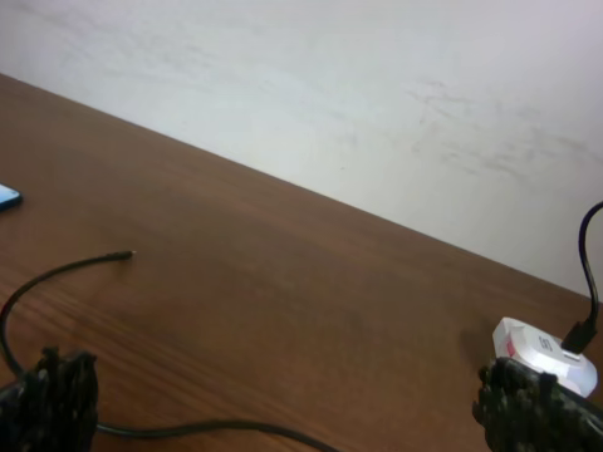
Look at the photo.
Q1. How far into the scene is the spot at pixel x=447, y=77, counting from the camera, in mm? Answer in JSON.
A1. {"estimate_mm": 532}

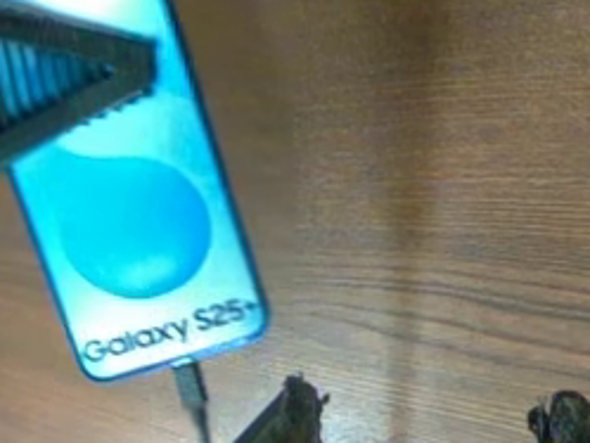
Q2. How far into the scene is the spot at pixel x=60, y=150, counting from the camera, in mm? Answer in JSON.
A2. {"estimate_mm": 295}

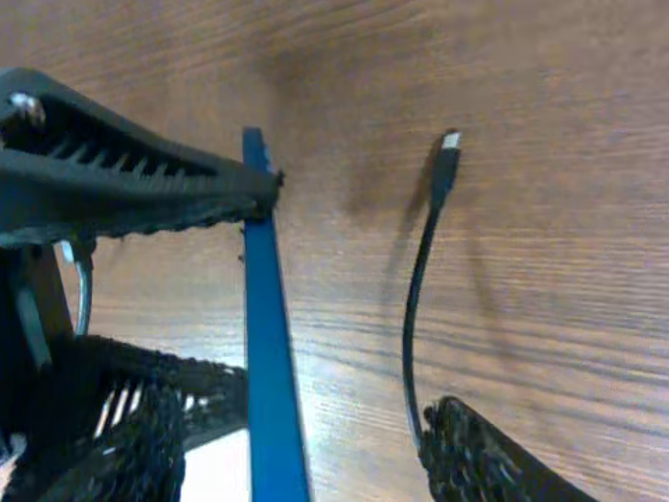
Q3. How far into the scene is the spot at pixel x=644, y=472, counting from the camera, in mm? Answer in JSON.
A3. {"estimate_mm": 174}

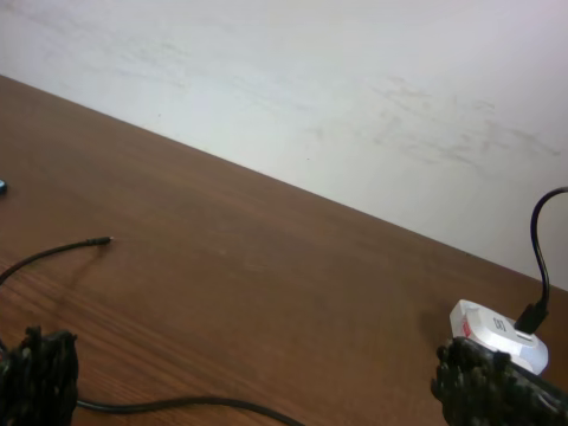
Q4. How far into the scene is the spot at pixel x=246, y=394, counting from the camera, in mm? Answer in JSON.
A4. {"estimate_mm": 280}

